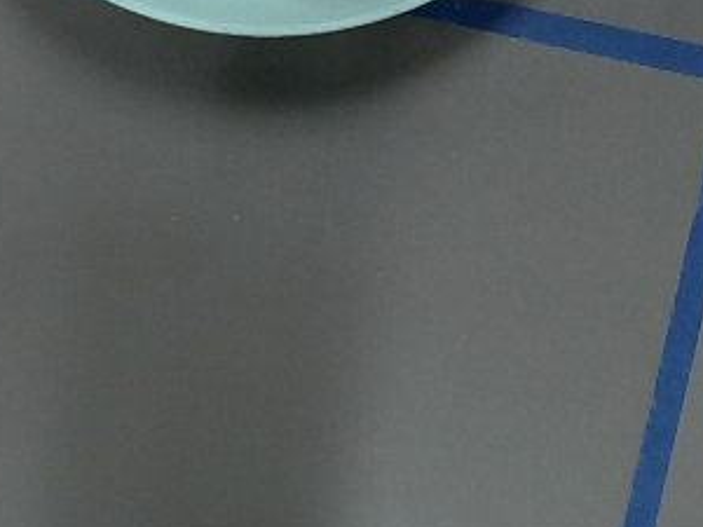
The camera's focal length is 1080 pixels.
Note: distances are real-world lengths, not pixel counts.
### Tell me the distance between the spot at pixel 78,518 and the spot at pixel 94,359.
~5.2 cm

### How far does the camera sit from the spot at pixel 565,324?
~34.6 cm

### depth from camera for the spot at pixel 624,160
~34.2 cm

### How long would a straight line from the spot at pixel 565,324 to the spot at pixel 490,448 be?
~4.7 cm

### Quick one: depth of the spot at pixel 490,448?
~34.9 cm

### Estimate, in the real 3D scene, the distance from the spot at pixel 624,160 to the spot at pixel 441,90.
~6.3 cm

